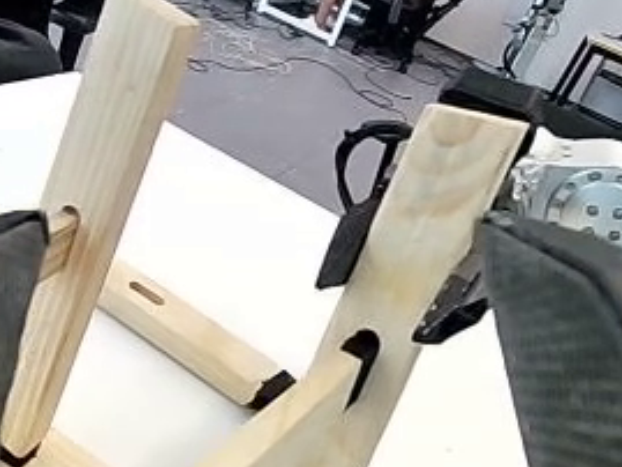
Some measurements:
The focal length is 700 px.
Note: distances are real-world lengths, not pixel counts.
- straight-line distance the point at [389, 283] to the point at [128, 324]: 26.1 centimeters
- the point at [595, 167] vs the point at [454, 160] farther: The point at [595, 167]
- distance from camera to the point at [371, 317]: 27.7 centimeters
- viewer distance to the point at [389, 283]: 26.9 centimeters
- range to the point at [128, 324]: 47.5 centimeters
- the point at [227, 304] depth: 54.7 centimeters
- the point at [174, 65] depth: 24.3 centimeters
